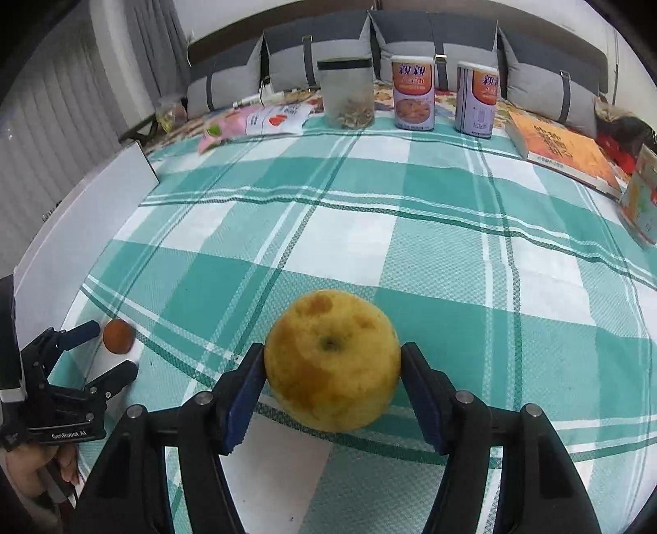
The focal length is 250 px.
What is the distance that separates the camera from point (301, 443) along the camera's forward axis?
0.381ft

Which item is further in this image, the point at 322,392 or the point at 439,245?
the point at 439,245

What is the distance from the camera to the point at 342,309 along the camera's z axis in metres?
0.10

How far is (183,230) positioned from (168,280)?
73mm

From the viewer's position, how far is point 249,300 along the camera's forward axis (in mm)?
177

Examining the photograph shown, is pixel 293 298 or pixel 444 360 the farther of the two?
pixel 293 298

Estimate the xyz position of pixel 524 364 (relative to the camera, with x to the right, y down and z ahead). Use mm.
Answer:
(119, 50, 116)

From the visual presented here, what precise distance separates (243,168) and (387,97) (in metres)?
0.70

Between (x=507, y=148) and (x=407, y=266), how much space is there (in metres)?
0.29

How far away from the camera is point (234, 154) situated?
36.0cm

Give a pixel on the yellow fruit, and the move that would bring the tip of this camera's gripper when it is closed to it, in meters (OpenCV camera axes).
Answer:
(331,362), offset (-0.001, -0.008, -0.040)

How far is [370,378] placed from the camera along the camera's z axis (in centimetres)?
8.8

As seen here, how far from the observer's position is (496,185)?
218mm

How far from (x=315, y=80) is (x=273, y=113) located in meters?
0.83

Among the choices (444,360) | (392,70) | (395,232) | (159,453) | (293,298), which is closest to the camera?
(159,453)

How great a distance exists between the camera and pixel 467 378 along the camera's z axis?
12.1cm

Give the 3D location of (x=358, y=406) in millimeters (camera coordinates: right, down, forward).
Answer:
(10, 46, 86)

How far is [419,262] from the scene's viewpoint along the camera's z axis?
17.4 cm
